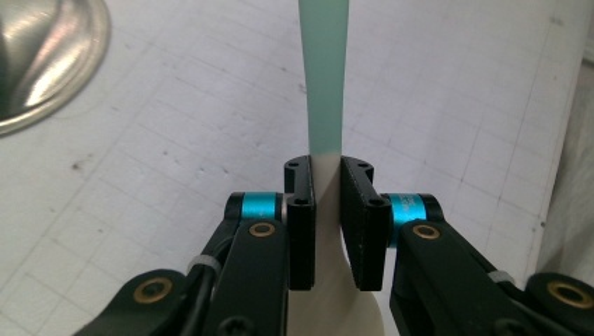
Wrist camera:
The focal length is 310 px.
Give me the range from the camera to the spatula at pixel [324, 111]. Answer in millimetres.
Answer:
93 millimetres
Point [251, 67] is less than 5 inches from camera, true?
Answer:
no
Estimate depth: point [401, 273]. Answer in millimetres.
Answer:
72 millimetres
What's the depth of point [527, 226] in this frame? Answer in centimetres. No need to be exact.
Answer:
17 centimetres
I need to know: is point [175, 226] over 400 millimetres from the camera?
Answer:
no
